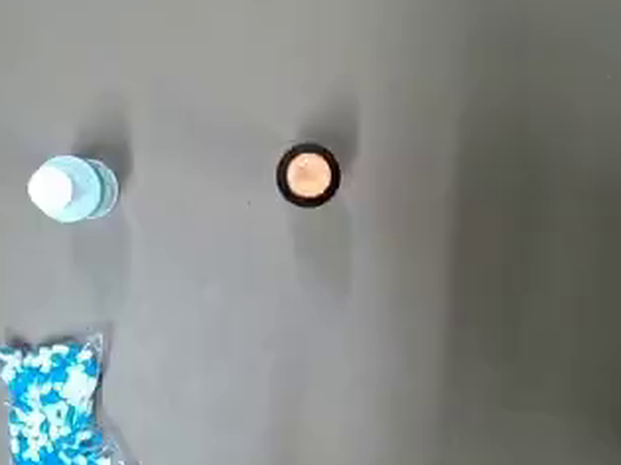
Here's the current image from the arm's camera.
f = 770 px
* **line length the spot at pixel (556, 81) to the spot at pixel (306, 458) (m):** 0.357
* **measured distance the spot at pixel (18, 125) to the spot at pixel (302, 416) (m):** 0.318
* **the spot at pixel (18, 125) camera depth (m):** 0.591
* **the spot at pixel (306, 458) distance to camera (m):** 0.610
* **depth of the spot at pixel (387, 69) (m):** 0.596
* **distance from camera to the spot at pixel (290, 115) (m):** 0.596
